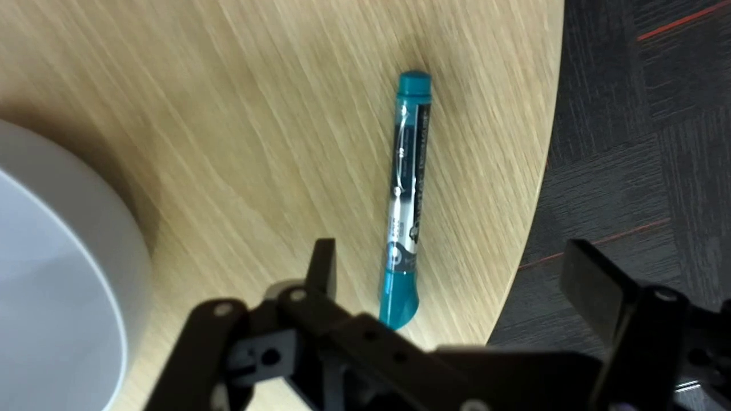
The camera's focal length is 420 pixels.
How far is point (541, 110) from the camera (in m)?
0.193
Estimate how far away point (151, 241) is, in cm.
23.3
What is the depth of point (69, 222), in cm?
15.6
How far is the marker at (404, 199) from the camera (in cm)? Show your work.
Physical size ~ 1.5 cm
Opposite edges: (390, 198), (421, 201)
Apparent size = sqrt((421 - 390)**2 + (201 - 198)**2) = 31 px
Distance from the camera = focal length * physical size / apparent size = 420 * 1.5 / 31 = 20.3 cm
